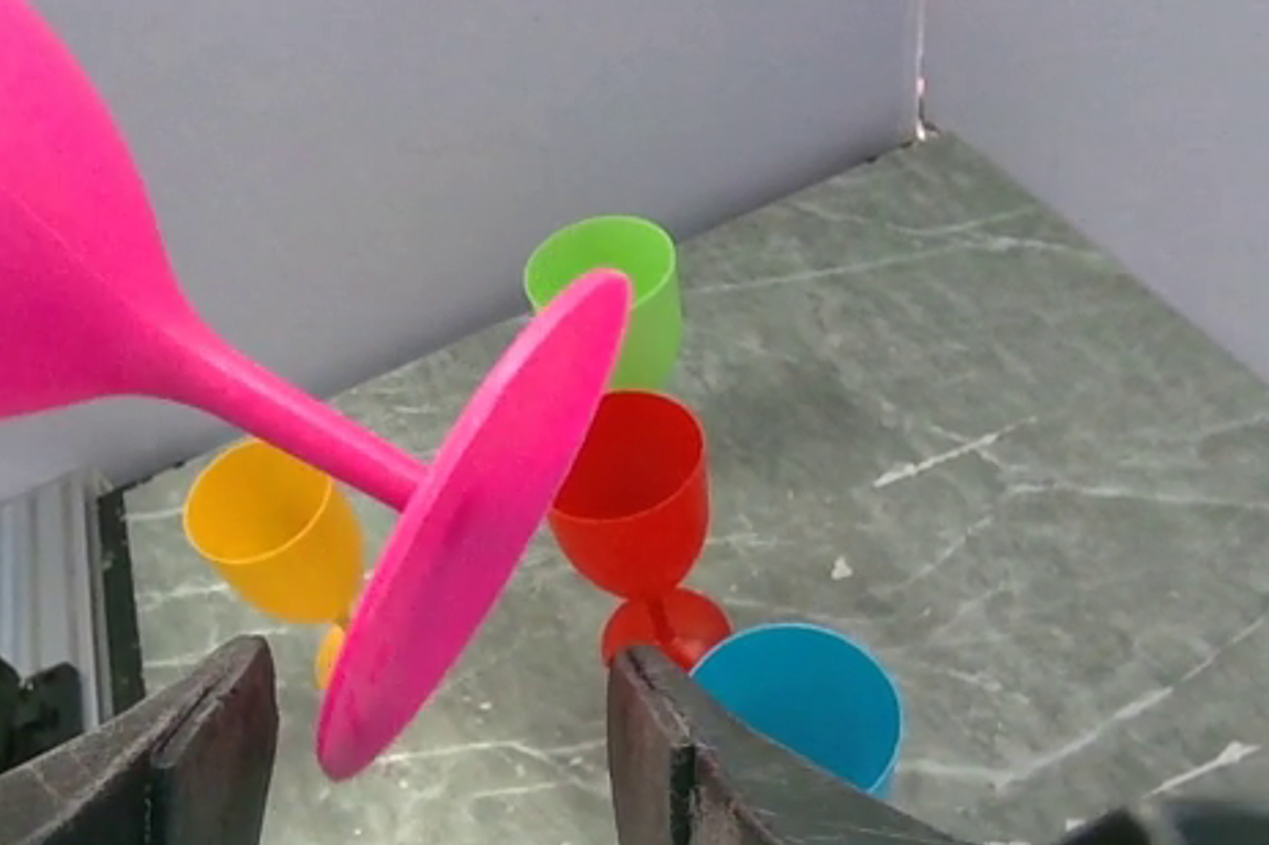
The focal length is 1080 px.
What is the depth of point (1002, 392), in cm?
66.6
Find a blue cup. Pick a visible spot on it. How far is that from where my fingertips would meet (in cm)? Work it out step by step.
Where the fingertips would meet: pixel (460, 649), depth: about 14.9 cm
Blue cup: pixel (794, 679), depth: about 44.4 cm
Forward = object depth - fingertip depth = 44.4 - 14.9 = 29.5 cm
Right of the fingertips: about 13.2 cm
Down from the fingertips: about 4.6 cm
Total distance = sqrt(forward^2 + right^2 + down^2) = sqrt(29.5^2 + 13.2^2 + 4.6^2) = 32.6 cm
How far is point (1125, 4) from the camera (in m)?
0.603
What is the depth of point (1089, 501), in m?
0.604
